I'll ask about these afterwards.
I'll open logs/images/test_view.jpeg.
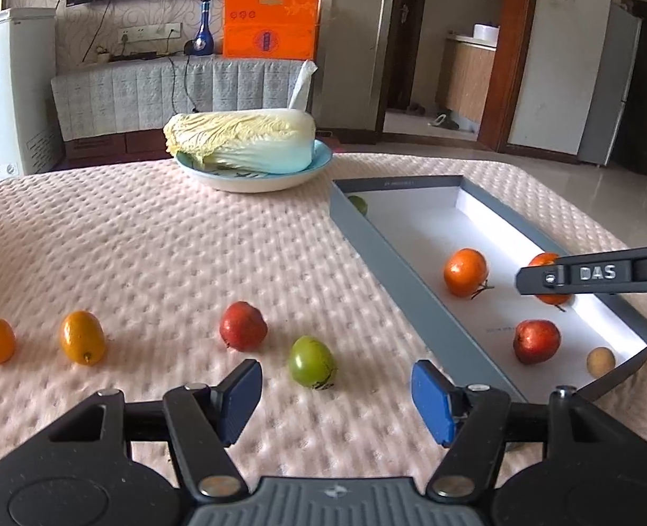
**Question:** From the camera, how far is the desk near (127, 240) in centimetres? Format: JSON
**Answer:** {"answer_cm": 35.9}

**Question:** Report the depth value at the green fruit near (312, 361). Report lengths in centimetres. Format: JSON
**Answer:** {"answer_cm": 22.6}

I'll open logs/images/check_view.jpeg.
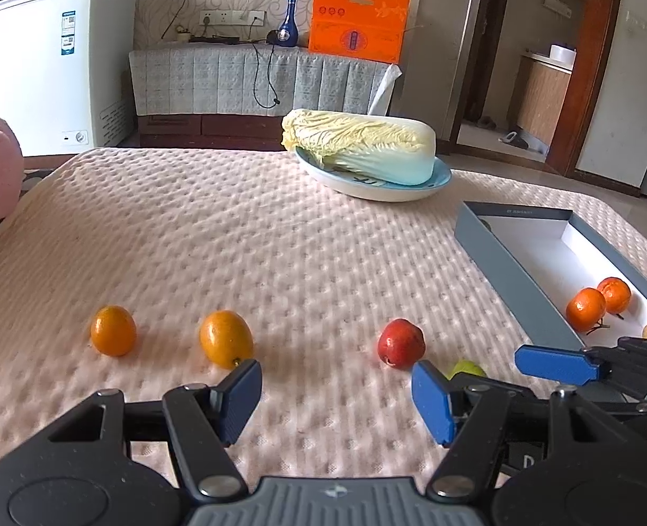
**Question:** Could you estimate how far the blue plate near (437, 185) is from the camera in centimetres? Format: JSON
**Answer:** {"answer_cm": 45.1}

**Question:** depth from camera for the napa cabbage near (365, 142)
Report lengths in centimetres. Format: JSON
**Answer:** {"answer_cm": 46.2}

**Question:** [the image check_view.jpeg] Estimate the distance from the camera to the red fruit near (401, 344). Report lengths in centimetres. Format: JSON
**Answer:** {"answer_cm": 24.2}

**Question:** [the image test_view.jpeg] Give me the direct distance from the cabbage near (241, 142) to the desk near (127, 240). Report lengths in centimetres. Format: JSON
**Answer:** {"answer_cm": 18.6}

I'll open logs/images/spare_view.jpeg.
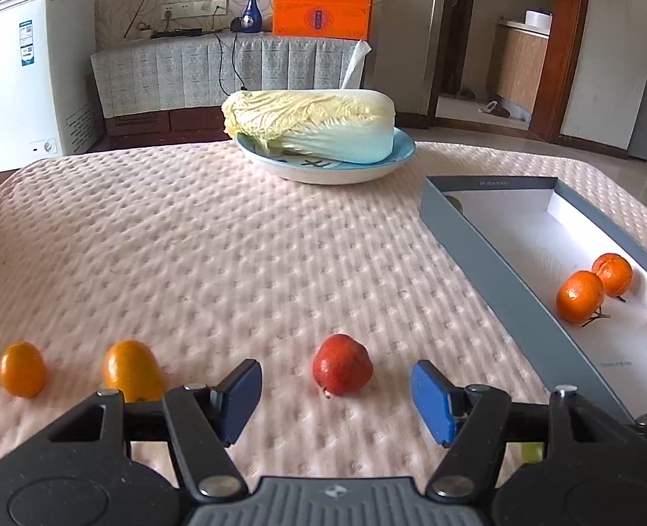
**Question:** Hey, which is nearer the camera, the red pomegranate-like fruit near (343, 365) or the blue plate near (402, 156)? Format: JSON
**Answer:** {"answer": "red pomegranate-like fruit"}

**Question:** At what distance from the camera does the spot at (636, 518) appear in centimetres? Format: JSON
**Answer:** {"answer_cm": 3.8}

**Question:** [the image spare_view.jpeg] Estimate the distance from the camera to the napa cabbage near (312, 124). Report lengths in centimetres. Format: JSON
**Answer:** {"answer_cm": 40.4}

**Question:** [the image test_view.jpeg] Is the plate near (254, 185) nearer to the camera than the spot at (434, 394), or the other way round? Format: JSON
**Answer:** {"answer": "spot at (434, 394)"}

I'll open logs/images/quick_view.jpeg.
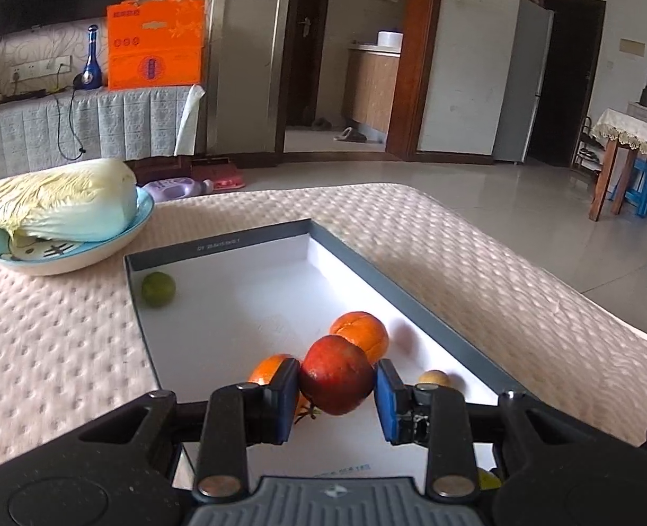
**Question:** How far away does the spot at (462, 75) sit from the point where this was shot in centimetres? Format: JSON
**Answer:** {"answer_cm": 248.8}

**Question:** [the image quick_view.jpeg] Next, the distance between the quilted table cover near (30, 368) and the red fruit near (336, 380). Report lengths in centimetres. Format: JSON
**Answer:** {"answer_cm": 23.5}

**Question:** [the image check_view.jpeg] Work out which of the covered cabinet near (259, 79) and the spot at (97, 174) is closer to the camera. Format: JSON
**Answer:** {"answer": "spot at (97, 174)"}

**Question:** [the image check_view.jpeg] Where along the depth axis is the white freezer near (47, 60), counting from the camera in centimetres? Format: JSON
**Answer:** {"answer_cm": 122.5}

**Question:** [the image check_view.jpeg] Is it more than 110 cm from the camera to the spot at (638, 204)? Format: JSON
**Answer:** {"answer": true}

